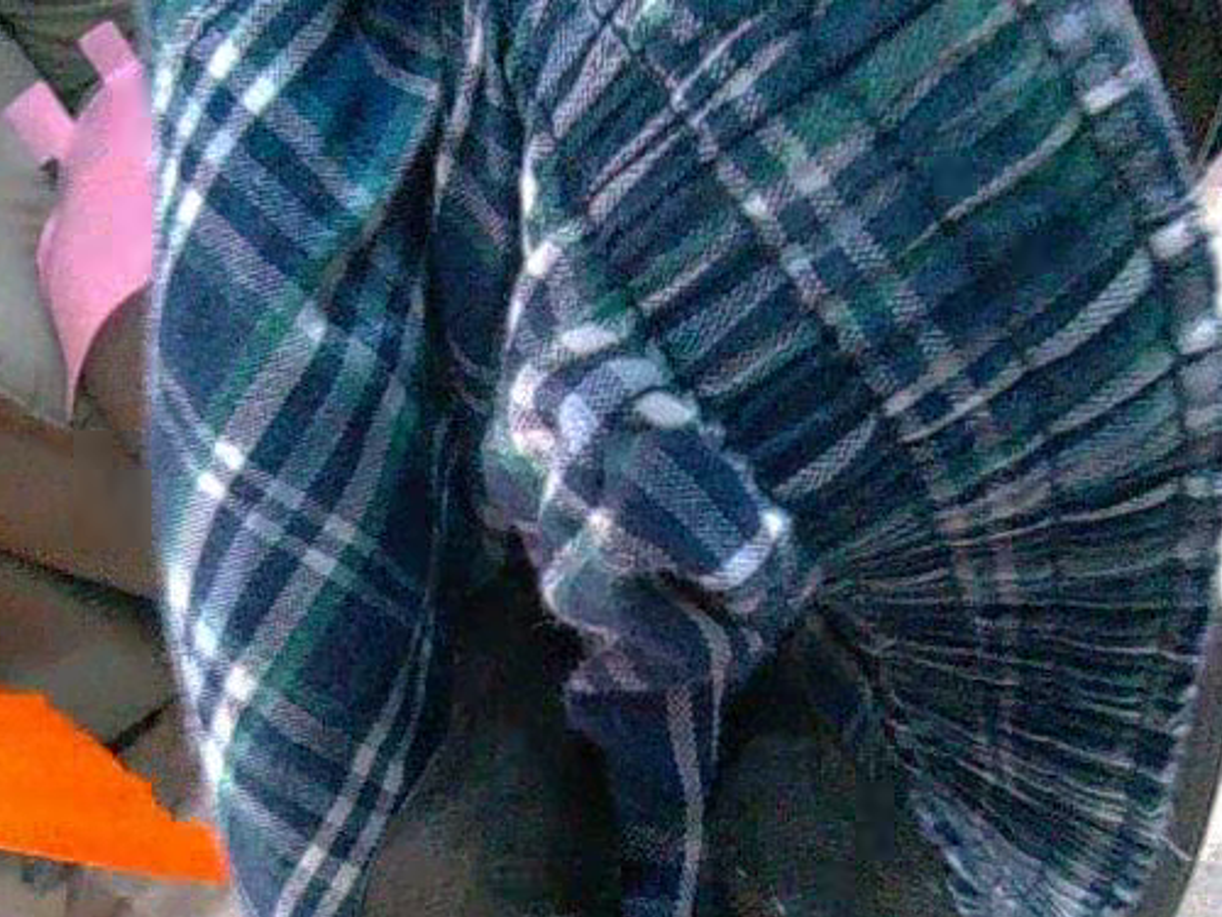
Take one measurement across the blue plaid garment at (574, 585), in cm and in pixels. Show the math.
Physical size ≈ 8.2 cm
Opposite edges: (167, 585), (1211, 585)
Size in pixels = 1211 - 167 = 1044 px
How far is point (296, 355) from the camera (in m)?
0.07
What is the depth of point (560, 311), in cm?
6.8
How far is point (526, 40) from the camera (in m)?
0.07
